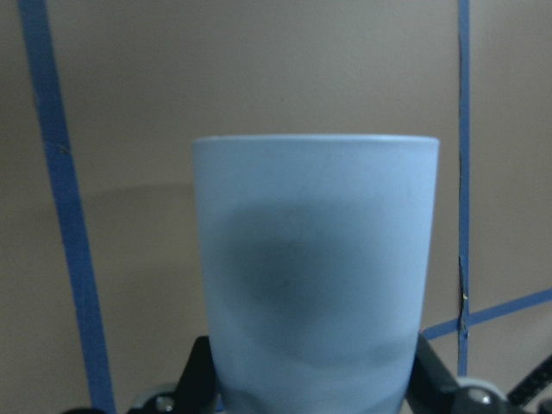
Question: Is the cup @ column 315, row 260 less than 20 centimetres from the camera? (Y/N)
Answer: Y

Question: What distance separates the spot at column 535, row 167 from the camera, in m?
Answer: approx. 0.308 metres

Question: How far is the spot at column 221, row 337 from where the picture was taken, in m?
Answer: approx. 0.116 metres

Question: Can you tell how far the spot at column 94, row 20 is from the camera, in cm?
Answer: approx. 16.7 centimetres

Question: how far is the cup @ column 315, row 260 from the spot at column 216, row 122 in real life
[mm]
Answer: approx. 121 millimetres

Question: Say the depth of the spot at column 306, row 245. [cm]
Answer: approx. 9.3 centimetres

